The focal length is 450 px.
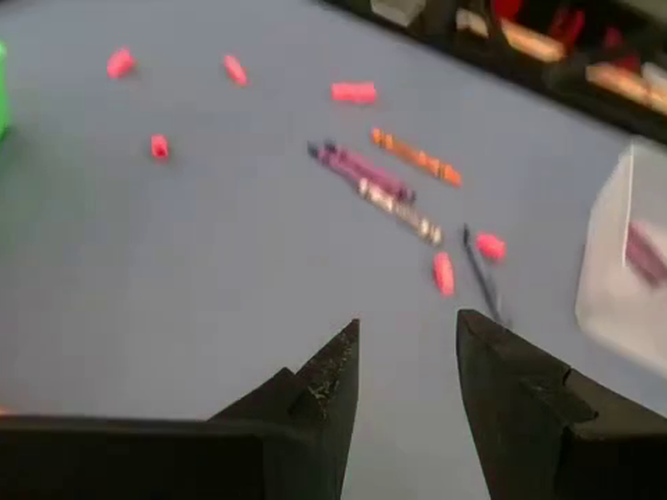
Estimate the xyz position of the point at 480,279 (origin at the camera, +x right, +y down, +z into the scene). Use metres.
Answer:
(0.111, 0.023, 0.335)

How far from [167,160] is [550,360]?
33.2 cm

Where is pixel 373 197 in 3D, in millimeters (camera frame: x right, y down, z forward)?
(32, -42, 364)

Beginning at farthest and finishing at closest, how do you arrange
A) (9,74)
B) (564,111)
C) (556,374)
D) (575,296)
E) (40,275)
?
1. (564,111)
2. (9,74)
3. (575,296)
4. (40,275)
5. (556,374)

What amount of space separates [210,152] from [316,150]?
0.282 ft

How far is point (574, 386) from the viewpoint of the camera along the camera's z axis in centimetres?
6.6

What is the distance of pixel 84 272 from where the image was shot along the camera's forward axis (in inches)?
10.99

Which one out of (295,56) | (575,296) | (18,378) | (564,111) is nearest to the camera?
(18,378)

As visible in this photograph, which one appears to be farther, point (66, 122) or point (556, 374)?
point (66, 122)

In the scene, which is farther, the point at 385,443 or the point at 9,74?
the point at 9,74

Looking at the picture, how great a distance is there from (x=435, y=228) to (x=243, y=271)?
15.7 cm

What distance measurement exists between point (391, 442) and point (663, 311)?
0.630 ft

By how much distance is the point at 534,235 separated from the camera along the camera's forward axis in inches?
14.87

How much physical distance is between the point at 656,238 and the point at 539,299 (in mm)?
173

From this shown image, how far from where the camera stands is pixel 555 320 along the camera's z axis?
325 mm

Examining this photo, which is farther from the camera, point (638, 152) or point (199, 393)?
point (638, 152)

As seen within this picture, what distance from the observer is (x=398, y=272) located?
1.064ft

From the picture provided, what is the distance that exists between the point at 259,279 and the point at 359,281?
0.224 feet

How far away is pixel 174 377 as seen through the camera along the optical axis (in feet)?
0.820

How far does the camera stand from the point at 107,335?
0.845 ft

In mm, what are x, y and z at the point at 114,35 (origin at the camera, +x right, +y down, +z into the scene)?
(-210, -206, 441)

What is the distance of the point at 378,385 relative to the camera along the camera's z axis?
0.881 ft

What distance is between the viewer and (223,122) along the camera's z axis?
391mm
